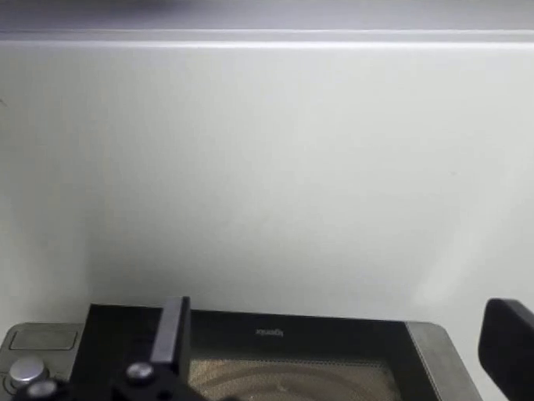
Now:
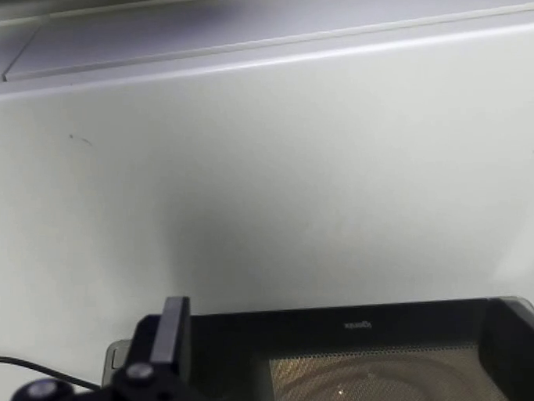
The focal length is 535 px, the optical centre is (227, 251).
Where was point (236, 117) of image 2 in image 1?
[159, 100]
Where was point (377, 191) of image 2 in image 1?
[298, 196]
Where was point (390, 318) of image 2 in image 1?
[303, 330]
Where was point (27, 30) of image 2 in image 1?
out of view
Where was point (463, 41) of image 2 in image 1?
[386, 53]
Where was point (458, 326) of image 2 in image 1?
[369, 344]
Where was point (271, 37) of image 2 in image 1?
[205, 28]
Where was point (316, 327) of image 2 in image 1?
[227, 330]
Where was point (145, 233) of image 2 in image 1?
[60, 211]
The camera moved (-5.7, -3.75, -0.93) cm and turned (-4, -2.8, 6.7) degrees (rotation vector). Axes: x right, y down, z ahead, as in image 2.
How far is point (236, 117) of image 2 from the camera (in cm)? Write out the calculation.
Same point in image 1: (159, 100)
Lens distortion: small
Corrected for the turn = (159, 100) rotated by (4, 2.8, -6.7) degrees = (165, 68)
Disparity in x = 165 - 236 = -71 px
Pixels from centre = 165 - 227 = -62 px
Depth = (focal length * move right - pixels from centre * move ahead) / disparity = (535 * (-5.7) - (-62) * (-0.93)) / (-71) = (-3049.5 - 57.66) / (-71) = -3107.16 / (-71) = 43.8 cm
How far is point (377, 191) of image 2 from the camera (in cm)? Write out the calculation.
Same point in image 1: (298, 196)
Lens distortion: small
Corrected for the turn = (298, 196) rotated by (4, 2.8, -6.7) degrees = (316, 148)
Disparity in x = 316 - 377 = -61 px
Pixels from centre = 316 - 227 = 89 px
Depth = (focal length * move right - pixels from centre * move ahead) / disparity = (535 * (-5.7) - 89 * (-0.93)) / (-61) = (-3049.5 - (-82.77)) / (-61) = -2966.73 / (-61) = 48.6 cm
